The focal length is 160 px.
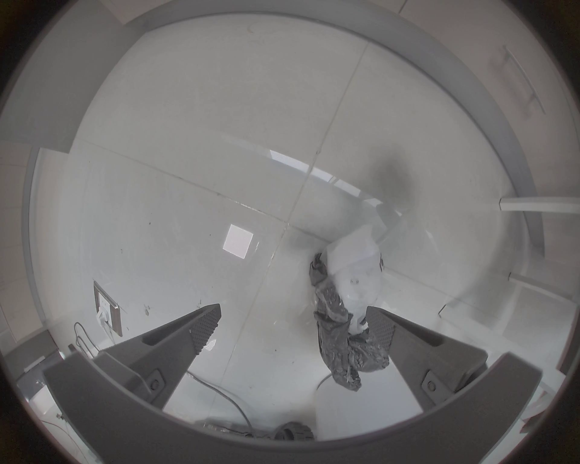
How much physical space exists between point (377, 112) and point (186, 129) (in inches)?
11.91

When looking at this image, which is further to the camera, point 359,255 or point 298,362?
point 298,362

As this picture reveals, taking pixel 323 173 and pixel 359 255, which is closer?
pixel 359 255

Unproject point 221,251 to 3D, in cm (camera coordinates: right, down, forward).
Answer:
(-9.5, 2.7, 20.8)

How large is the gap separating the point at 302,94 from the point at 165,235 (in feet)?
0.991

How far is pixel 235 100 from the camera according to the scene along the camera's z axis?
18.8cm

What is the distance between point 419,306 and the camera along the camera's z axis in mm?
222

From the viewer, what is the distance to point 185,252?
0.207 meters

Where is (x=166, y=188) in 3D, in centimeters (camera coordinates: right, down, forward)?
(-18.9, -6.6, 19.8)

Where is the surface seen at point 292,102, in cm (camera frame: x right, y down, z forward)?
(0.4, -19.1, 19.0)

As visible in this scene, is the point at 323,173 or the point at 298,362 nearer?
the point at 323,173

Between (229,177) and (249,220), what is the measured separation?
0.065m

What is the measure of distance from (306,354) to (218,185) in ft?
0.989

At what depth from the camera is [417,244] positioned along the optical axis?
0.211 metres

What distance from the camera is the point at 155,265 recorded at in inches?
8.20

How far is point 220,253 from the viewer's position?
0.682ft

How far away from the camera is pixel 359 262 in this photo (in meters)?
0.131

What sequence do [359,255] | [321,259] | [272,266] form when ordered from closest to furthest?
[359,255], [321,259], [272,266]

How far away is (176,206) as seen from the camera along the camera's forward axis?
0.658 ft

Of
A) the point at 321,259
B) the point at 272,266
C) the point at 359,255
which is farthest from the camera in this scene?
the point at 272,266

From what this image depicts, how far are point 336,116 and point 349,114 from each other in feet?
0.074

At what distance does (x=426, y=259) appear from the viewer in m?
0.214

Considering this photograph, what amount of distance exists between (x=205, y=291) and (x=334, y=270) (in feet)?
0.625
